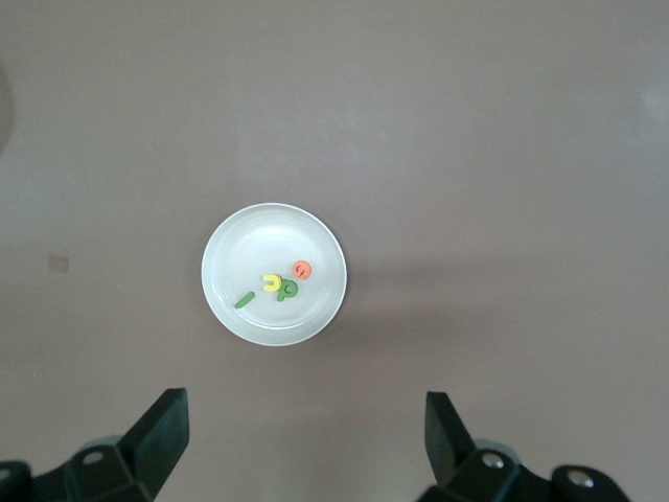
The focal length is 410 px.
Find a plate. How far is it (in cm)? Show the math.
Location: (263, 240)
Opposite edges: (202, 274), (346, 274)
Apparent size = 346 - 202 = 144 px
Real size ≈ 19.8 cm
Distance from the camera = focal length * real size / apparent size = 410 * 19.8 / 144 = 56.4 cm
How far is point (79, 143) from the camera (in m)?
0.557
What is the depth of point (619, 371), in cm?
57.8
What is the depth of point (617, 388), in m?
0.581
